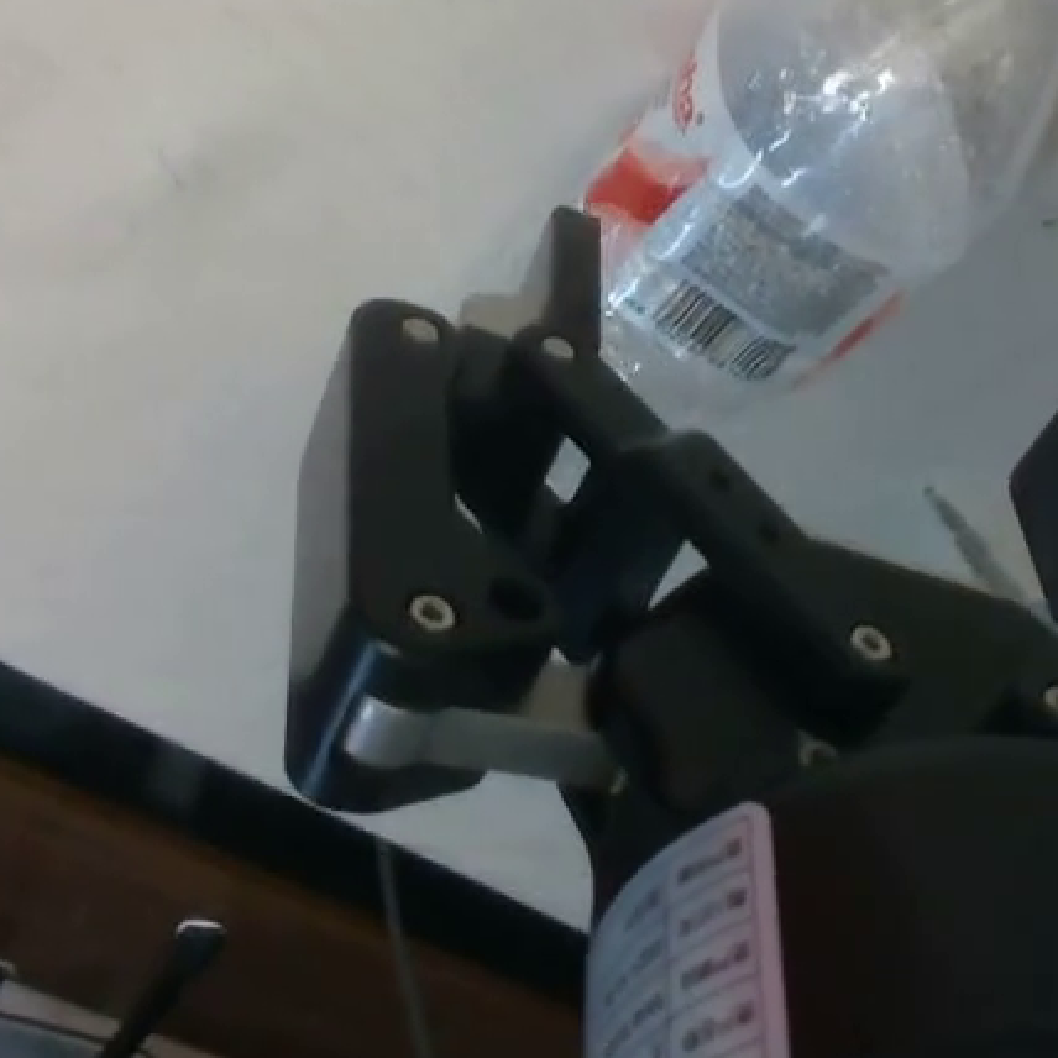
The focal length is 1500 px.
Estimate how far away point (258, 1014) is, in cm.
113.8
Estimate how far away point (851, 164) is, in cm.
26.3
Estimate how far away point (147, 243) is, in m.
0.394
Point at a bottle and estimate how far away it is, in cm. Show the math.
Location: (851, 164)
Opposite edges: (713, 18), (990, 220)
Apparent span = √((990 - 713)² + (220 - 18)²) = 343 px
Actual span ≈ 6.3 cm
Depth = focal length · actual span / apparent span = 1500 · 6.3 / 343 = 27.6 cm
